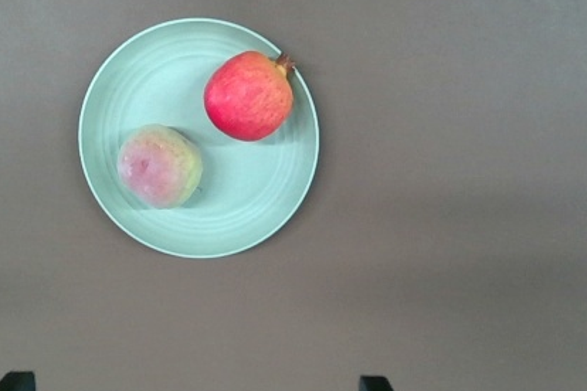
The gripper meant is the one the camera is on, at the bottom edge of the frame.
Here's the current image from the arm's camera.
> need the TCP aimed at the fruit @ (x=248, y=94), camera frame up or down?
Shift up, then it points at the fruit @ (x=248, y=94).
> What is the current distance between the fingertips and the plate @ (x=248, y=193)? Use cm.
approx 38.3 centimeters
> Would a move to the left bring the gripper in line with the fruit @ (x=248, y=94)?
no
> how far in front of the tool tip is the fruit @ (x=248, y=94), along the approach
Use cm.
Estimated 30.6 centimeters.
